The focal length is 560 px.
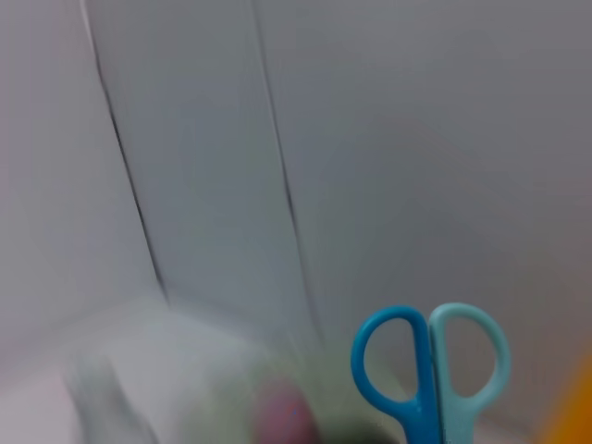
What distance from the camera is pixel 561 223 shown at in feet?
1.367

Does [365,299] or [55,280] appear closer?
[365,299]

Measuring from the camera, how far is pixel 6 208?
32.14 inches

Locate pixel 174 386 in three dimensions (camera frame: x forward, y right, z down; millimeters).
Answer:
(767, -174, 222)

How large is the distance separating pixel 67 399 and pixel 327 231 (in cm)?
47.5

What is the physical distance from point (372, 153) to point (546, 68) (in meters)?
0.174

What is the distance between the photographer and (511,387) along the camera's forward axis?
497 mm

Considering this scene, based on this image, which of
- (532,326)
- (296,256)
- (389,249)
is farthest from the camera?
(296,256)

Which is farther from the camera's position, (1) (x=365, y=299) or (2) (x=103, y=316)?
(2) (x=103, y=316)

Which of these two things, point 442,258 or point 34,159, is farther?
point 34,159

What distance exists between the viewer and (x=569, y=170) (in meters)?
0.400

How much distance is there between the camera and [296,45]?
546 millimetres

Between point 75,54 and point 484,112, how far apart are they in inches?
25.81

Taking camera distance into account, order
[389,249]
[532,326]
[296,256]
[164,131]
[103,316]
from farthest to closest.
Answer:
[103,316]
[164,131]
[296,256]
[389,249]
[532,326]

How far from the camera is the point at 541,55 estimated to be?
384 millimetres

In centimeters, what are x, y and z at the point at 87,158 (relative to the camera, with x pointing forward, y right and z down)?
(87.7, -33.4, -10.1)

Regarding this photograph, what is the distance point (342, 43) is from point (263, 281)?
13.40 inches

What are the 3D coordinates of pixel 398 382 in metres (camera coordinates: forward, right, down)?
(0.601, 0.102, 0.170)

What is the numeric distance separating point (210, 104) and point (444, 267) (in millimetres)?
352

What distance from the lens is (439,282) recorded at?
51.5 centimetres

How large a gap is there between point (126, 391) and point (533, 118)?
636 mm

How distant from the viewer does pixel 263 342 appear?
78.2cm

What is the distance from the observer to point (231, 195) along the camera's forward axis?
28.33 inches
